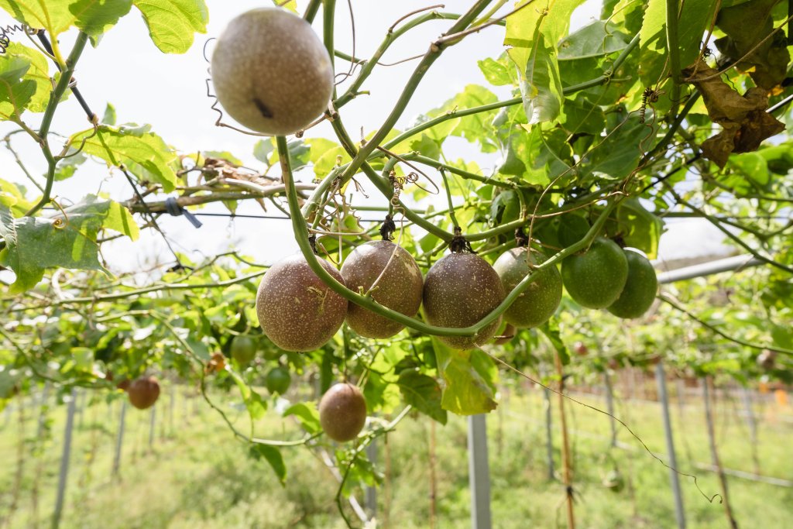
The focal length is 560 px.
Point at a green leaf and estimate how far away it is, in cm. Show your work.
Pixel: (132, 152)
Endpoints: (77, 132), (175, 173)
Size in pixels = √((175 − 77)² + (173 − 132)²) = 106 px
Physical size ≈ 8.6 cm
Distance = focal length × physical size ÷ size in pixels = 560 × 8.6 ÷ 106 = 45.4 cm
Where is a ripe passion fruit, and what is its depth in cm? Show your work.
Pixel: (386, 289)
Endpoints: (381, 337), (383, 240)
Size in pixels = √((383 − 381)² + (337 − 240)²) = 97 px
Physical size ≈ 6.1 cm
Distance = focal length × physical size ÷ size in pixels = 560 × 6.1 ÷ 97 = 35.2 cm
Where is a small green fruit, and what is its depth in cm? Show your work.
Pixel: (533, 293)
Endpoints: (514, 249), (541, 324)
Size in pixels = √((541 − 514)² + (324 − 249)²) = 80 px
Physical size ≈ 6.0 cm
Distance = focal length × physical size ÷ size in pixels = 560 × 6.0 ÷ 80 = 42.0 cm
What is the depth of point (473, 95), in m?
0.516
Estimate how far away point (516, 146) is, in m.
0.447
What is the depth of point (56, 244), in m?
0.410
